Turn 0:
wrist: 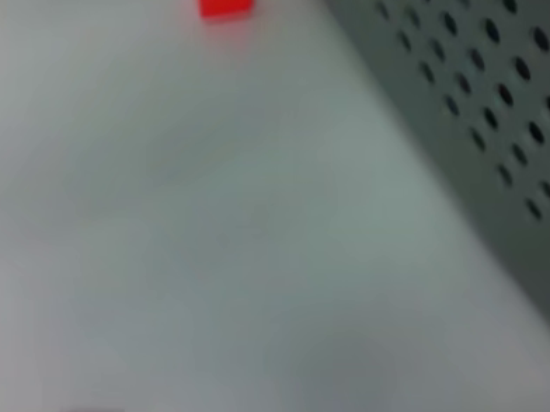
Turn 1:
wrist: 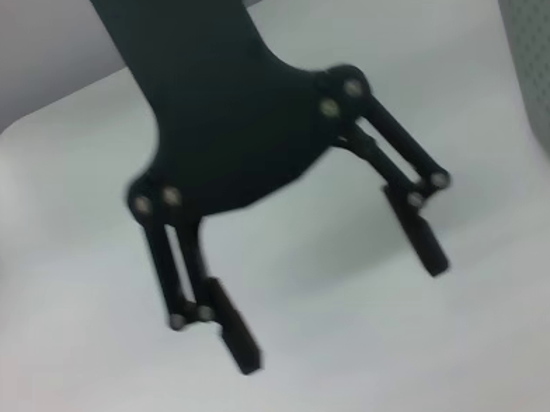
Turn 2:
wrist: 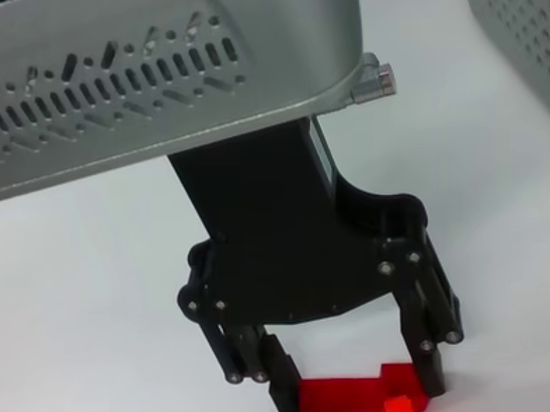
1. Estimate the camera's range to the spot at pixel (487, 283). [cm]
34.3 centimeters
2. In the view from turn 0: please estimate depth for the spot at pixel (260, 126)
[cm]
23.6 centimeters
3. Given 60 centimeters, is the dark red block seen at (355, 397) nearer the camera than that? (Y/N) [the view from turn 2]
Y
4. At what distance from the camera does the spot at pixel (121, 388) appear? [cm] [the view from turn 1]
43.7 centimeters
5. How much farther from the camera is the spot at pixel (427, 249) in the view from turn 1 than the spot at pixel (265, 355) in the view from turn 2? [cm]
5.9 centimeters
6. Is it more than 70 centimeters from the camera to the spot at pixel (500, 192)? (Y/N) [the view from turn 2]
N
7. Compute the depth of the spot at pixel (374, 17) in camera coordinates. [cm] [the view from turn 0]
21.5 centimeters
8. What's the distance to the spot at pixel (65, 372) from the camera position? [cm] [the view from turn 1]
46.2 centimeters
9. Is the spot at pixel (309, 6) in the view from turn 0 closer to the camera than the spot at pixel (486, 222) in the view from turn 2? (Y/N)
Y
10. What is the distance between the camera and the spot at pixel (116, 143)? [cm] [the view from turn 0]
23.2 centimeters
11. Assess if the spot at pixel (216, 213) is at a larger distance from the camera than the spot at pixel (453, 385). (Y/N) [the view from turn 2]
N
